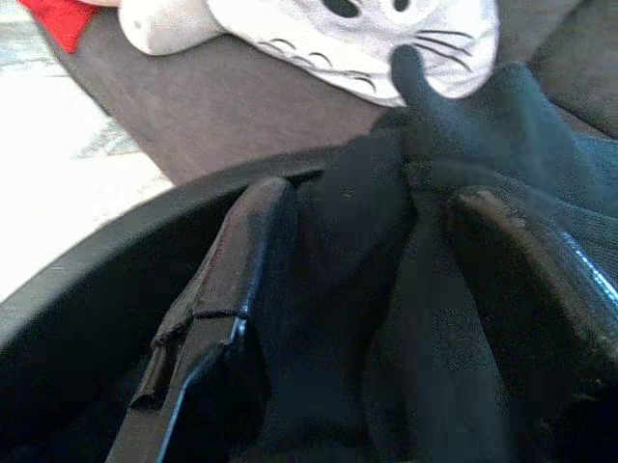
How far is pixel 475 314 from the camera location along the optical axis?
0.09 metres

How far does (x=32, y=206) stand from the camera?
0.88 m

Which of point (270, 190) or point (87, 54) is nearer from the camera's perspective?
point (270, 190)

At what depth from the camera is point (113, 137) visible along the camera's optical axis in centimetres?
99.7

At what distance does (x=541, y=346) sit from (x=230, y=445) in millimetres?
56

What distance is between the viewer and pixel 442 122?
0.11 meters

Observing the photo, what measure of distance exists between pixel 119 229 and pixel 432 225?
0.09 meters

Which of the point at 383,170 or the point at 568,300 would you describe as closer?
the point at 568,300

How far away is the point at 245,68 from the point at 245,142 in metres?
0.11

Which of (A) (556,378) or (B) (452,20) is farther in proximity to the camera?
(B) (452,20)

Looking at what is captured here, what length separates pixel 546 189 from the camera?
0.11 m

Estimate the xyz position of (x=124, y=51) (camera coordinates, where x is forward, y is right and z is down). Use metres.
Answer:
(0.563, -0.269, -0.254)

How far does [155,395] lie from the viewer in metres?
0.06

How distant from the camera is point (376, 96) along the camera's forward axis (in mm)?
498

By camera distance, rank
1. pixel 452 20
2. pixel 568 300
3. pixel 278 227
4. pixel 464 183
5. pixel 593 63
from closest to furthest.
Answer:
pixel 568 300 → pixel 278 227 → pixel 464 183 → pixel 452 20 → pixel 593 63

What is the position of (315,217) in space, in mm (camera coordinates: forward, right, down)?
(111, 2, -3)

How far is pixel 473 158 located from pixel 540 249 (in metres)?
0.04

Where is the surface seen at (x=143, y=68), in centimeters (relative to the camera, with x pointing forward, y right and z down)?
(55.3, -23.6, -22.5)

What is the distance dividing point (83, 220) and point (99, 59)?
43.1cm

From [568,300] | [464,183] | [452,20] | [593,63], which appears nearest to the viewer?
[568,300]

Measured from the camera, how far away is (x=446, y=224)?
0.321ft

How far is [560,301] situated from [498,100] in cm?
7.9

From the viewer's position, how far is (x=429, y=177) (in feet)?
0.34
